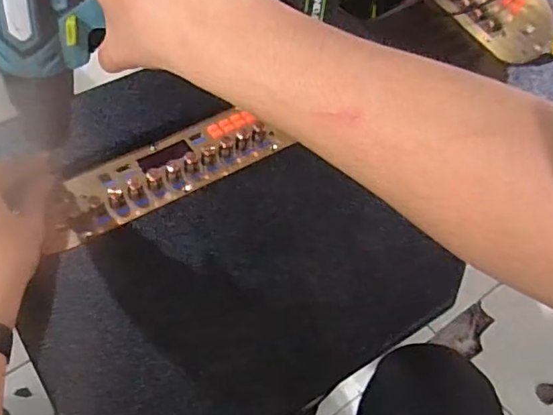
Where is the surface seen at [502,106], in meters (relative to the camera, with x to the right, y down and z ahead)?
(0.087, -0.039, 0.228)

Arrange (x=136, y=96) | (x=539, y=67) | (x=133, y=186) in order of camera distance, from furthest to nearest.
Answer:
(x=539, y=67), (x=136, y=96), (x=133, y=186)

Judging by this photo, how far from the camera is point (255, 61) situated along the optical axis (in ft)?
0.820

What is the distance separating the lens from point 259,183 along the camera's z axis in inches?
19.39

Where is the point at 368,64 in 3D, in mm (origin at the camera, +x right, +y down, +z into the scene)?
(38, -61, 241)

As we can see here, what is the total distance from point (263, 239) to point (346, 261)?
7.1cm

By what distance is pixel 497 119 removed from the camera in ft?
0.738

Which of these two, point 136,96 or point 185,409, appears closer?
point 185,409

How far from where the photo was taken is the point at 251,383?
0.388 metres

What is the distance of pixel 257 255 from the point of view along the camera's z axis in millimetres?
445

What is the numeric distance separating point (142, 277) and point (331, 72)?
0.246 metres

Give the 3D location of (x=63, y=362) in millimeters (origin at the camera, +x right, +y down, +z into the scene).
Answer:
(-156, 113, 367)

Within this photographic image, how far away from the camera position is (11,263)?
14.46 inches

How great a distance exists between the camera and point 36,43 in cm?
32.2

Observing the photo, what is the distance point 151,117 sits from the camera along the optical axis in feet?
1.698

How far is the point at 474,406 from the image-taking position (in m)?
0.546

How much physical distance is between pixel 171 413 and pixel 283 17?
268mm

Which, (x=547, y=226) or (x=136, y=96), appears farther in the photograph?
(x=136, y=96)

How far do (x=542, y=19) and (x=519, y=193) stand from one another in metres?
0.435

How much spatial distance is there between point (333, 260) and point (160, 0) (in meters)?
0.260

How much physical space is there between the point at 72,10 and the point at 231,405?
283 millimetres

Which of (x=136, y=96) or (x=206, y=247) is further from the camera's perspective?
(x=136, y=96)

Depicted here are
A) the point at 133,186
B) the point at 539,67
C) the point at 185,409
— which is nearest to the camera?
the point at 185,409
